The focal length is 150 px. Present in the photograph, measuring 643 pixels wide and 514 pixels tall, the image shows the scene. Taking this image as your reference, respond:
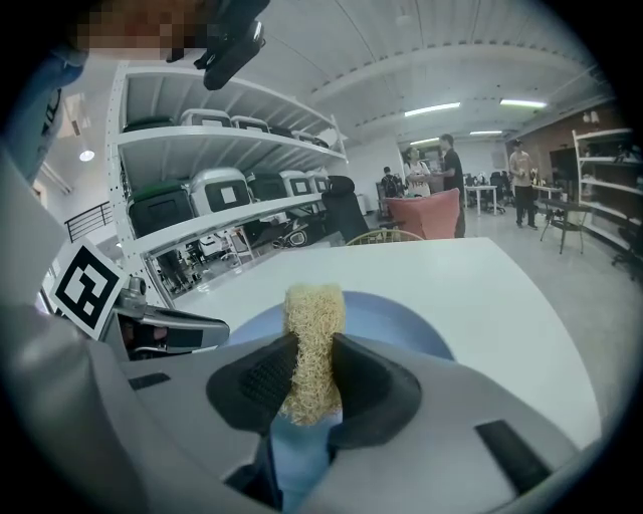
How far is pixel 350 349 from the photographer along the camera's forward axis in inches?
3.40

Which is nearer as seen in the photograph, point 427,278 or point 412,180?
point 427,278

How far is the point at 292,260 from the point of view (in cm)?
57.3

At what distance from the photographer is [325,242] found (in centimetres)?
129.6

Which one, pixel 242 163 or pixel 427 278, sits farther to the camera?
pixel 242 163

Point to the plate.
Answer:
(393,315)

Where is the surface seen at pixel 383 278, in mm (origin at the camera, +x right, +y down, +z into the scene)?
(131, 39, 295)

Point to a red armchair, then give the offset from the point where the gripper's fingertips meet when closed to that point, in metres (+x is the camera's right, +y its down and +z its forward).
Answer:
(429, 217), offset (0.935, -0.410, 0.981)

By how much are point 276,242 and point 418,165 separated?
99.03 inches

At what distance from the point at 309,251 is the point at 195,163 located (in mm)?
927

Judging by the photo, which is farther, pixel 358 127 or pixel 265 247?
pixel 358 127

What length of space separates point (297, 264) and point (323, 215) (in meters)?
1.062

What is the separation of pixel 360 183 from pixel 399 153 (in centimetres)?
163.3

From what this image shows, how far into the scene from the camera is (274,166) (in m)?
1.301

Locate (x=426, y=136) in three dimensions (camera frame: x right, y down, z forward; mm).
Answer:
(3407, -3933, 3404)

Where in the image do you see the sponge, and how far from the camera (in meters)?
[311, 345], 0.099 meters

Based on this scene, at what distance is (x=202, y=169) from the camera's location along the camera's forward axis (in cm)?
80.8

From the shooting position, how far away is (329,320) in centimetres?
10.7

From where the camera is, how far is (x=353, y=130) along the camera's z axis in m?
3.363

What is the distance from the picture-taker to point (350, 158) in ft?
14.835
